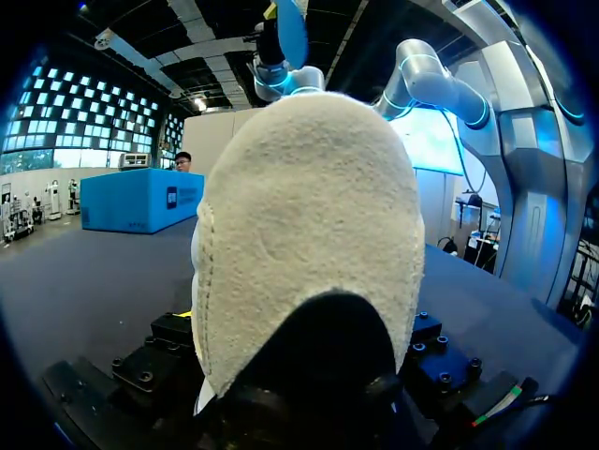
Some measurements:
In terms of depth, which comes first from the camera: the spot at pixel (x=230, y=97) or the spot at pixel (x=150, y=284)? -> the spot at pixel (x=150, y=284)
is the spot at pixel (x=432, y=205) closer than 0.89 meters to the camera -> nope
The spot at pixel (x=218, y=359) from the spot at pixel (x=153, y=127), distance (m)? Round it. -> ~6.7 meters
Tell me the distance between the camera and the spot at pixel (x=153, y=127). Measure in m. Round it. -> ~4.2 meters
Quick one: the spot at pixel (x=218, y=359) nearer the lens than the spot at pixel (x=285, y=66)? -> yep
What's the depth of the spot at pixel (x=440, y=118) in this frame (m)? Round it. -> ~1.3 meters
